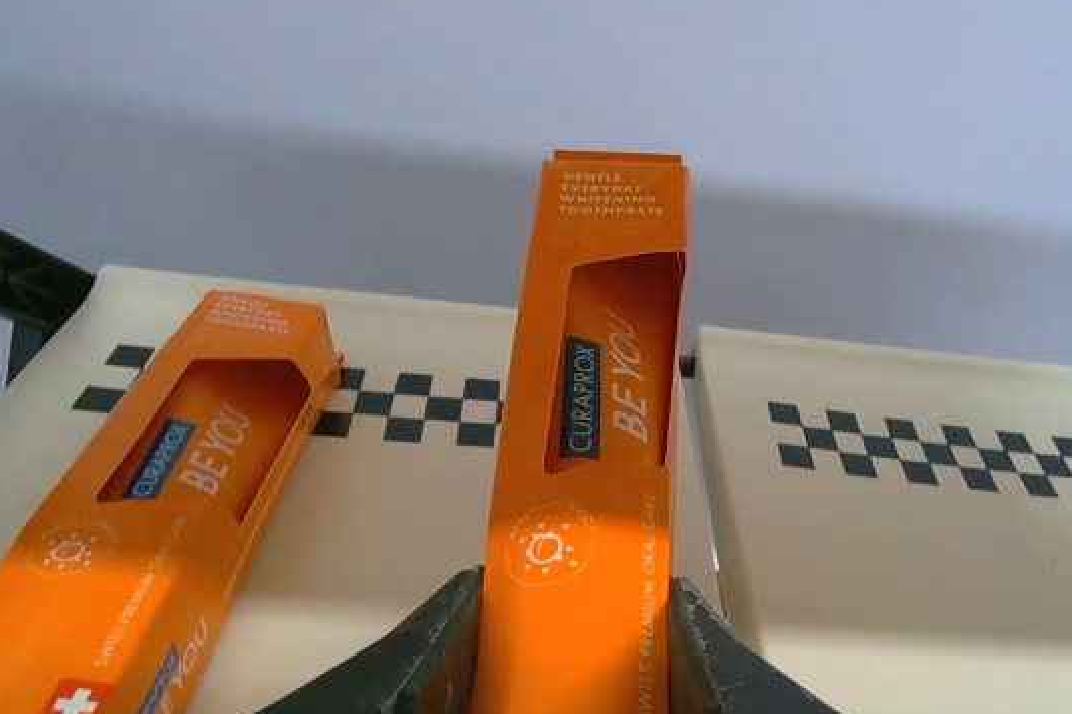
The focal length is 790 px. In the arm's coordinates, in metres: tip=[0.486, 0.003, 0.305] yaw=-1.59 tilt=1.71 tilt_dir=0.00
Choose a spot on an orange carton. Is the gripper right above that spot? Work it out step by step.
Orange carton: pixel (93, 624)
Going straight down, the gripper lands at: (576, 598)
Error right in the picture ≈ -0.095 m
Error up in the picture ≈ 0.002 m
Picture right, in the arm's axes = (cos(yaw), sin(yaw)) = (cos(-1.59), sin(-1.59)) = (-0.019, -1.000)
Picture up, in the arm's axes = (-sin(yaw), cos(yaw)) = (1.000, -0.019)
Move = error right × picture right + error up × picture up = -0.095 × (-0.019, -1.000) + 0.002 × (1.000, -0.019) = (0.004, 0.095) m
New position = tip + move = (0.486, 0.003) + (0.004, 0.095) = (0.490, 0.098) m
Length of the move = √(0.004² + 0.095²) = 0.095 m
Lined up (within 0.02 m)? 0.095 ≥ 0.02, so no
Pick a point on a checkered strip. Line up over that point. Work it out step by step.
Checkered strip: pixel (998, 462)
Going straight down, the gripper lands at: (576, 598)
Error right in the picture ≈ 0.166 m
Error up in the picture ≈ 0.134 m
Picture right, in the arm's axes = (cos(yaw), sin(yaw)) = (cos(-1.59), sin(-1.59)) = (-0.019, -1.000)
Picture up, in the arm's axes = (-sin(yaw), cos(yaw)) = (1.000, -0.019)
Move = error right × picture right + error up × picture up = 0.166 × (-0.019, -1.000) + 0.134 × (1.000, -0.019) = (0.131, -0.169) m
New position = tip + move = (0.486, 0.003) + (0.131, -0.169) = (0.617, -0.166) m
Length of the move = √(0.131² + (-0.169)²) = 0.214 m
Lined up to begin with (within 0.02 m)? 0.214 ≥ 0.02, so no
